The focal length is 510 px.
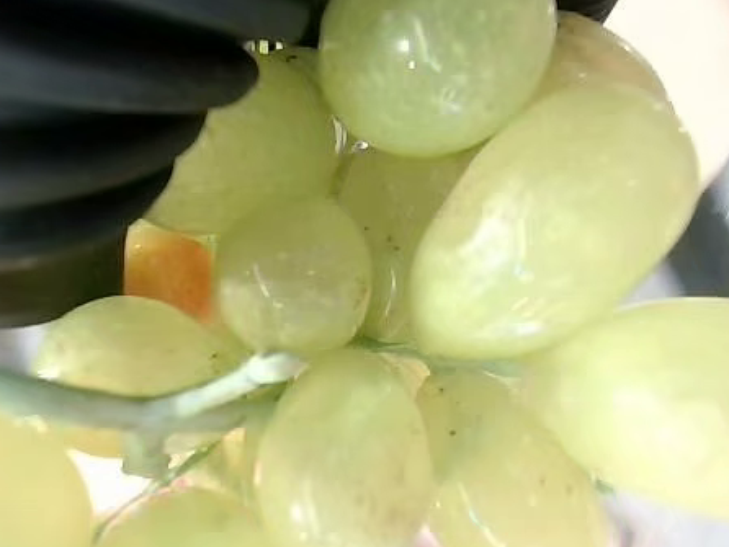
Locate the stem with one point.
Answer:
[126,404]

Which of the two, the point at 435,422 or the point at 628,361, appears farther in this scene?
the point at 435,422

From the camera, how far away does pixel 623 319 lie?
0.076 m

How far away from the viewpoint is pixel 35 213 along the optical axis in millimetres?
67

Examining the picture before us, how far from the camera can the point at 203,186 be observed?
3.40 inches

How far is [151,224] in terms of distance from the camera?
3.62 inches

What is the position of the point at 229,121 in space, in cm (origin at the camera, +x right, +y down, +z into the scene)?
(-2.1, -2.3, 8.4)

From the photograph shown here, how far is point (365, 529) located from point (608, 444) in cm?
3.7

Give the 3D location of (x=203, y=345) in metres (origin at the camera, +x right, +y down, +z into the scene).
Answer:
(-0.027, 0.012, 0.087)

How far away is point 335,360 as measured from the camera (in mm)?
83

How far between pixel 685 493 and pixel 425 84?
0.064m

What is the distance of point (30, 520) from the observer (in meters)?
0.075

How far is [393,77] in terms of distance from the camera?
0.244 ft

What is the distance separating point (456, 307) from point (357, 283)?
0.017 m

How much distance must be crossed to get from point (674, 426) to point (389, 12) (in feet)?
0.211

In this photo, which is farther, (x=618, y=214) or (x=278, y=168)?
(x=278, y=168)

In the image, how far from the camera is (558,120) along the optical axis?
0.242ft
